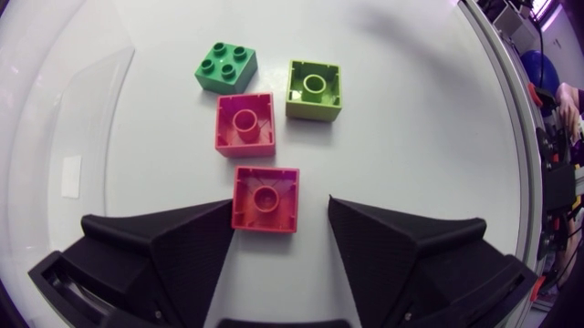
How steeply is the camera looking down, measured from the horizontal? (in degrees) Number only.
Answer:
78
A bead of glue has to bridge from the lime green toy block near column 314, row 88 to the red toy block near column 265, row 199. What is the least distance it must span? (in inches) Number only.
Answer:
1.4
